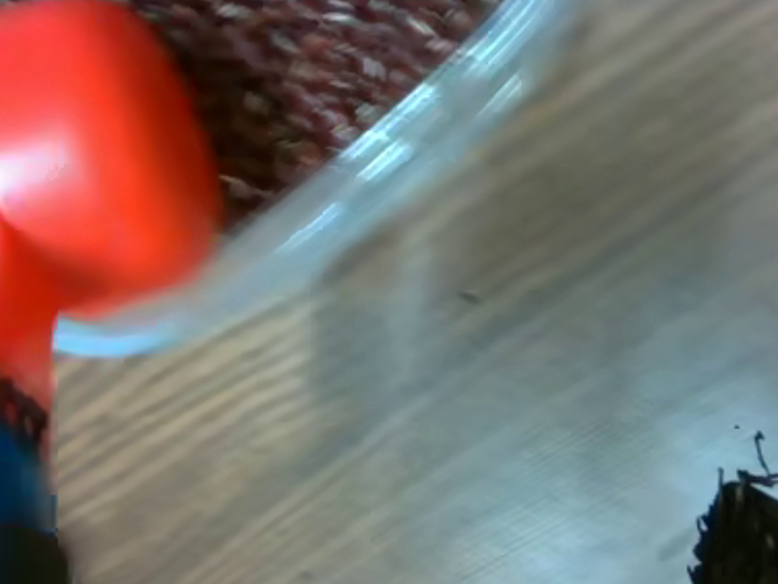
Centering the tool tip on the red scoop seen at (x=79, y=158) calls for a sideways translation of 6.1 cm to the left.
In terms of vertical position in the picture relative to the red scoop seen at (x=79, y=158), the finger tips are further down.
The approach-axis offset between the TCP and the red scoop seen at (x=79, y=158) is 5.9 cm.
